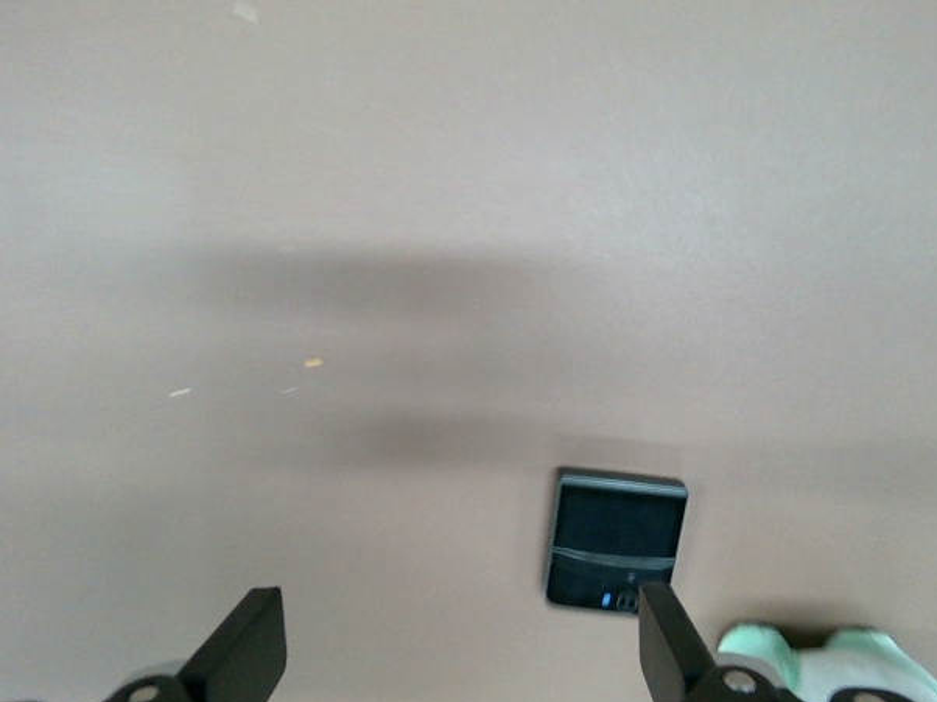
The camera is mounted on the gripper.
What's the left-right separation from the fingertips to the black phone (meters)? Reply in plain English.
Roughly 0.077 metres right for the black phone.
how much further does the gripper need to advance to be level with the black phone
[meters] Reply in plain English.
It's 0.168 metres.
